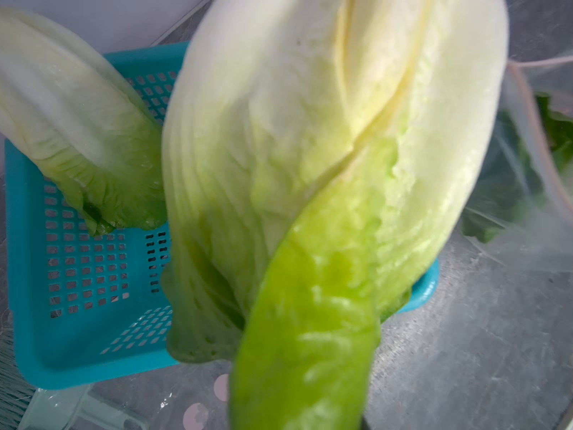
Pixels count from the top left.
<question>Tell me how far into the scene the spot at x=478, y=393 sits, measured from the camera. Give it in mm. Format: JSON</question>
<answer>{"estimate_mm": 294}</answer>
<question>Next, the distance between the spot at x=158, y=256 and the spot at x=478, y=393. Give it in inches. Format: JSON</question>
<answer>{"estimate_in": 17.1}</answer>
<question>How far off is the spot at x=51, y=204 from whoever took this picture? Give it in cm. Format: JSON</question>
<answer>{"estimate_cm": 23.5}</answer>
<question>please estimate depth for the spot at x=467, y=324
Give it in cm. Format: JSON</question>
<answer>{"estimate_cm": 30.3}</answer>
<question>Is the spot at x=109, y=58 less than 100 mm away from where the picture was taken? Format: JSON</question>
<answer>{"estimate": false}</answer>
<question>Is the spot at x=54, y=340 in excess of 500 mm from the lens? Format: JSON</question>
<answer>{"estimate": false}</answer>
